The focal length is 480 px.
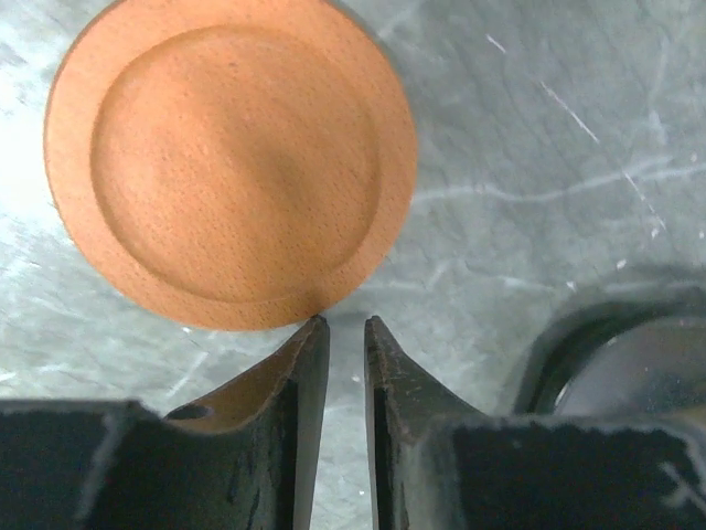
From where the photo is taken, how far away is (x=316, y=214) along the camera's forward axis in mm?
131

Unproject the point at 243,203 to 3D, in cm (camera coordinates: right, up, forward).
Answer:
(-2.8, 1.6, 12.5)

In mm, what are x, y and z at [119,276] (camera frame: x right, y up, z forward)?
(-61, -3, 126)

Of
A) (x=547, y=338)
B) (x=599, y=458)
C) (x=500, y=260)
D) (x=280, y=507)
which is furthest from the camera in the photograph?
(x=547, y=338)

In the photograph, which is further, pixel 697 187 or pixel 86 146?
pixel 697 187

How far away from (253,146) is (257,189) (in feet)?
0.036

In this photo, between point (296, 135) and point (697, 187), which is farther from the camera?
point (697, 187)

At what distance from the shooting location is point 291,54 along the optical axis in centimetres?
11.3

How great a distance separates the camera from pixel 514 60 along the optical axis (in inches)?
5.11

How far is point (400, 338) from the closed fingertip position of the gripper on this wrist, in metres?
0.024

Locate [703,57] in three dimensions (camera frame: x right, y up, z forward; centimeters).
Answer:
(10.8, 6.4, 14.3)

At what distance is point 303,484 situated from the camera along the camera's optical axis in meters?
0.110

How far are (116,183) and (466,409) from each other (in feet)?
0.312

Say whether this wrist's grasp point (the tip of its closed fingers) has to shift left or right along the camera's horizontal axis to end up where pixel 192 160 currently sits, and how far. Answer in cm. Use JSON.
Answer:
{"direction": "left", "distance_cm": 3.6}

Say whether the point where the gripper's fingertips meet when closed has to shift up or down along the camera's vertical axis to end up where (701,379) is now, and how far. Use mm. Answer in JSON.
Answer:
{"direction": "down", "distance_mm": 34}

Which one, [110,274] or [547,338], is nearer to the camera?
[110,274]

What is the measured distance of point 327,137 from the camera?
0.122 m

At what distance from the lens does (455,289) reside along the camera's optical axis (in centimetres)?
15.8

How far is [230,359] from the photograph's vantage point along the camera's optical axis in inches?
5.89

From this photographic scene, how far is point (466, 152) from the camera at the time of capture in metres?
0.138

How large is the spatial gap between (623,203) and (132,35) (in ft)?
0.503

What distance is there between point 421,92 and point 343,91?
23 millimetres

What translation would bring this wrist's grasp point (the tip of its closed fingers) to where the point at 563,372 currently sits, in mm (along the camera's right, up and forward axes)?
(74, -18, 9)

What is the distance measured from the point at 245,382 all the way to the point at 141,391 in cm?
7.3

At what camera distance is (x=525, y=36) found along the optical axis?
12.8cm

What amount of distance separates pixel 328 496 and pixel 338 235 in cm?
11.3

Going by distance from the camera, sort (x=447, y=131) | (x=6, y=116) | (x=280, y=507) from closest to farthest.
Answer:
(x=280, y=507), (x=6, y=116), (x=447, y=131)
